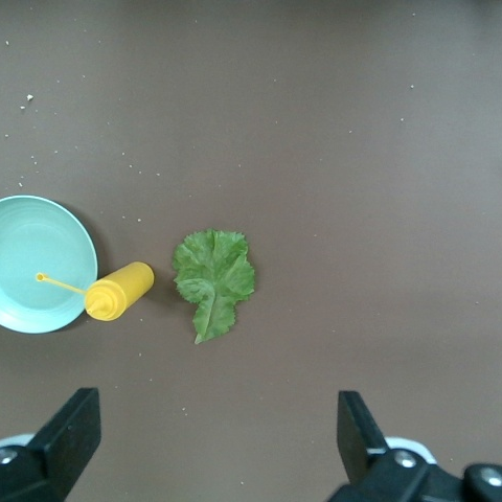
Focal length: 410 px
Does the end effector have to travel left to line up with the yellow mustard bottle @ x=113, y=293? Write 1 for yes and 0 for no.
1

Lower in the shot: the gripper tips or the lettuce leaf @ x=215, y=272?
the gripper tips

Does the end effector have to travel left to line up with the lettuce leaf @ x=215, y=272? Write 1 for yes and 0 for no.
1

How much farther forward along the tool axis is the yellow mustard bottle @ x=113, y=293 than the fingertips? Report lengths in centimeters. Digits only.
29

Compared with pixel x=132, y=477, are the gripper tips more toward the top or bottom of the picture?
top

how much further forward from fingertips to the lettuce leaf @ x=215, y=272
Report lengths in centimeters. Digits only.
42

